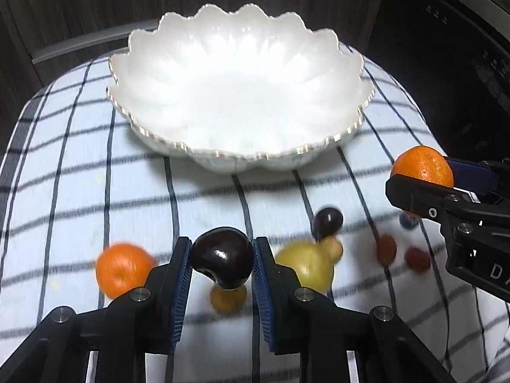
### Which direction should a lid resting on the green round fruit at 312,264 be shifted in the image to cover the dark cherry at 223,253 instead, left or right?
left

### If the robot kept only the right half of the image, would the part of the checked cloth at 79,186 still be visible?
no

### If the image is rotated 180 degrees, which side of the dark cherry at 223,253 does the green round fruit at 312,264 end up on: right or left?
left

